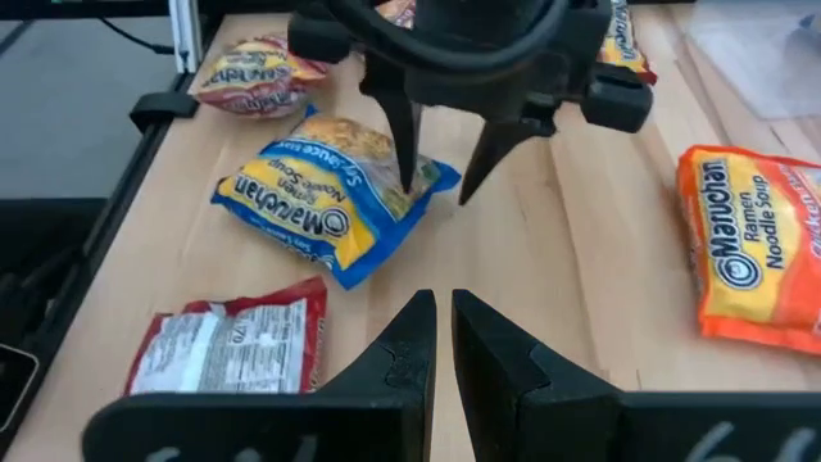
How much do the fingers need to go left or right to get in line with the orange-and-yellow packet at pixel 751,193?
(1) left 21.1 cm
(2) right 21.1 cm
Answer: 2
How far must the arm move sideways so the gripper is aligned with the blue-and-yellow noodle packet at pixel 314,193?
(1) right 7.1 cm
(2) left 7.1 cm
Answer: 2
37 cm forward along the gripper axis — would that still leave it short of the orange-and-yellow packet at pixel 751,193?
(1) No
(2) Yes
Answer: 1
